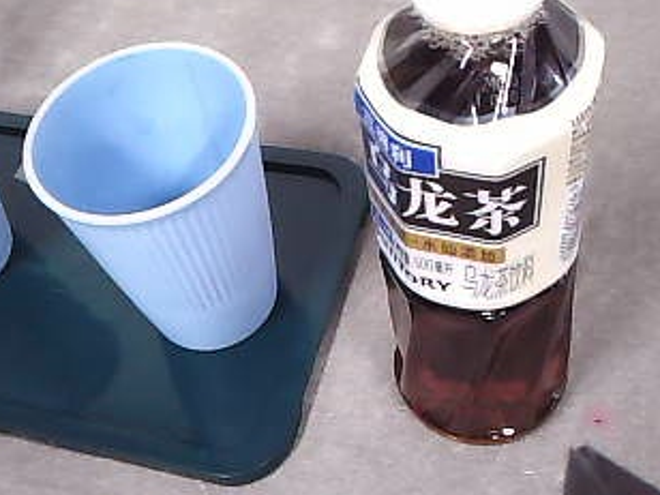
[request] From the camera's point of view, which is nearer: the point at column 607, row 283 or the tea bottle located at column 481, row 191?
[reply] tea bottle located at column 481, row 191
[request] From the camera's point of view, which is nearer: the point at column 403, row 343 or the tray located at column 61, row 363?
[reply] point at column 403, row 343
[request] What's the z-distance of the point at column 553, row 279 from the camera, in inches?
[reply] 11.2
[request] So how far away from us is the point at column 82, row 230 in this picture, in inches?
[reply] 12.6
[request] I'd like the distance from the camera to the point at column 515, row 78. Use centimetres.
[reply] 22.8
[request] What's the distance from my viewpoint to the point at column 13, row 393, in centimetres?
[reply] 39.7
